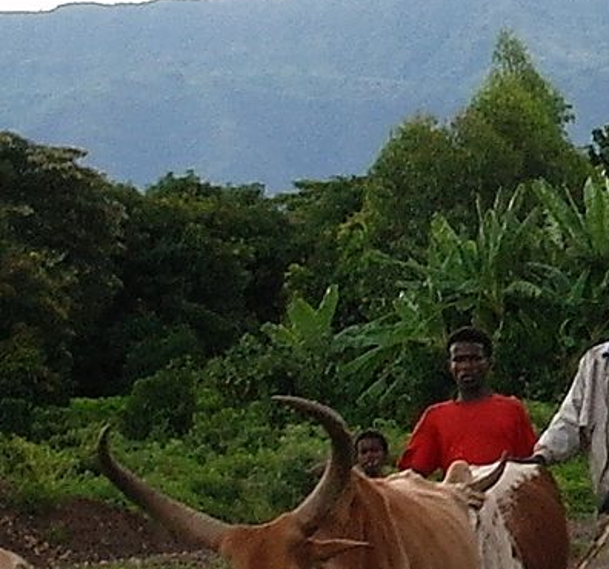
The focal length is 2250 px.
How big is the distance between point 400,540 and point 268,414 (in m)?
29.8

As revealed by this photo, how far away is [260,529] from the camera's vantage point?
7.86 metres

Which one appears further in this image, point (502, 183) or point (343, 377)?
point (502, 183)

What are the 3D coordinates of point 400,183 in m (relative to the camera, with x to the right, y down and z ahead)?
(2.24, -2.34, 52.67)

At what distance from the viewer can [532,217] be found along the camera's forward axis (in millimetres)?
36630

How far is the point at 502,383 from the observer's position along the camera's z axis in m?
37.1

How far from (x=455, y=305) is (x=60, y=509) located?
817cm

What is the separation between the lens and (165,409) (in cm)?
4175

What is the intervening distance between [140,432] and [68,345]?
968 cm

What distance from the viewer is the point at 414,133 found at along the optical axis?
53.1 metres

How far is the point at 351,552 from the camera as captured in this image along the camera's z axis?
26.6 ft

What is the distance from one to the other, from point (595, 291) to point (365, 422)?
176 inches

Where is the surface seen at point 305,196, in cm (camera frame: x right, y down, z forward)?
(2, -266, 6786)

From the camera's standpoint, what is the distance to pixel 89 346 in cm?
5315

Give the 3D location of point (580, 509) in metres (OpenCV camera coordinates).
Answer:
(3.72, 3.03, 30.20)

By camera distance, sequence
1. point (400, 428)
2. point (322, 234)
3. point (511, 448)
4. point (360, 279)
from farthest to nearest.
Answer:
point (322, 234) → point (360, 279) → point (400, 428) → point (511, 448)

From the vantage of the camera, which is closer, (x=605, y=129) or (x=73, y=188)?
(x=73, y=188)

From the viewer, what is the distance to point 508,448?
33.6 feet

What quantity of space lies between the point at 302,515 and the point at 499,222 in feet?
94.5

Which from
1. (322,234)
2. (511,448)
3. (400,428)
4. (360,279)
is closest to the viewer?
(511,448)

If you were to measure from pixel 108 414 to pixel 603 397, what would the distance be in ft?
108

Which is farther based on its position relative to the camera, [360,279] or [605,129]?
[605,129]

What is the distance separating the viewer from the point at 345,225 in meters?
56.7
